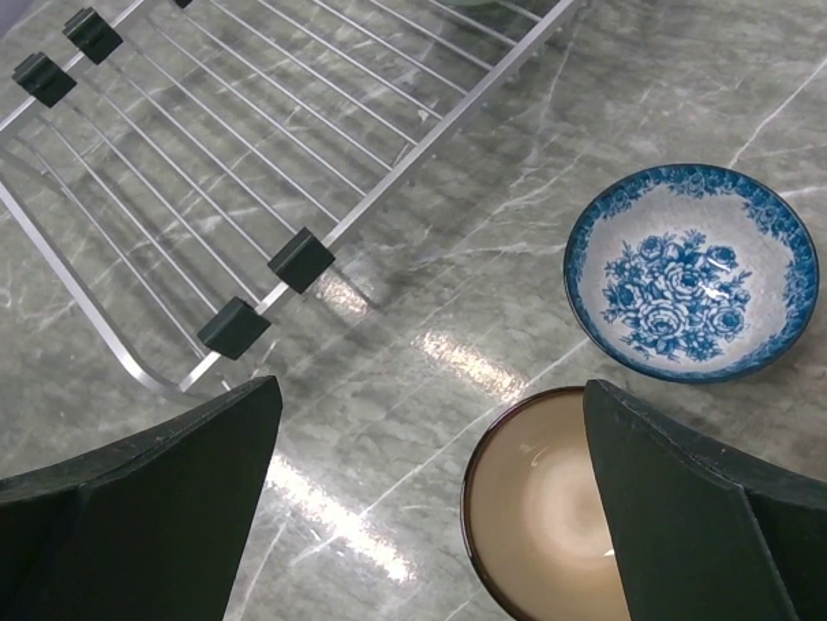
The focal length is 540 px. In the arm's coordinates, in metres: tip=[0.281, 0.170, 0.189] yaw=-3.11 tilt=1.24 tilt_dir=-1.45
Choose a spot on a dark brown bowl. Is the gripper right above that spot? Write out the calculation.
Dark brown bowl: at (466, 531)
Spot straight below the gripper: (500, 447)
Gap right in the image: about -0.016 m
Gap up in the image: about -0.039 m
Image right, in the arm's axes = (cos(yaw), sin(yaw)) = (cos(-3.11), sin(-3.11)) = (-1.000, -0.032)
Image up, in the arm's axes = (-sin(yaw), cos(yaw)) = (0.032, -1.000)
Move = gap right * image right + gap up * image up = -0.016 * (-1.000, -0.032) + (-0.039) * (0.032, -1.000) = (0.015, 0.040) m
New position = tip + move = (0.281, 0.170) + (0.015, 0.040) = (0.296, 0.210) m
Length of the move = sqrt(0.015^2 + 0.040^2) = 0.043 m
Lined up (within 0.02 m)? 0.043 >= 0.02, so no
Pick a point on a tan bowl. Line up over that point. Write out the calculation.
Tan bowl: at (538, 542)
Spot straight below the gripper: (500, 447)
Gap right in the image: about 0.012 m
Gap up in the image: about -0.044 m
Image right, in the arm's axes = (cos(yaw), sin(yaw)) = (cos(-3.11), sin(-3.11)) = (-1.000, -0.032)
Image up, in the arm's axes = (-sin(yaw), cos(yaw)) = (0.032, -1.000)
Move = gap right * image right + gap up * image up = 0.012 * (-1.000, -0.032) + (-0.044) * (0.032, -1.000) = (-0.013, 0.044) m
New position = tip + move = (0.281, 0.170) + (-0.013, 0.044) = (0.268, 0.214) m
Length of the move = sqrt((-0.013)^2 + 0.044^2) = 0.046 m
Lined up before moving (within 0.02 m)? 0.046 >= 0.02, so no
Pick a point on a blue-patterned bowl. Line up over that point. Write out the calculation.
Blue-patterned bowl: at (692, 265)
Spot straight below the gripper: (500, 447)
Gap right in the image: about 0.109 m
Gap up in the image: about 0.106 m
Image right, in the arm's axes = (cos(yaw), sin(yaw)) = (cos(-3.11), sin(-3.11)) = (-1.000, -0.032)
Image up, in the arm's axes = (-sin(yaw), cos(yaw)) = (0.032, -1.000)
Move = gap right * image right + gap up * image up = 0.109 * (-1.000, -0.032) + 0.106 * (0.032, -1.000) = (-0.106, -0.109) m
New position = tip + move = (0.281, 0.170) + (-0.106, -0.109) = (0.175, 0.061) m
Length of the move = sqrt((-0.106)^2 + (-0.109)^2) = 0.152 m
Lined up before moving (within 0.02 m)? 0.152 >= 0.02, so no
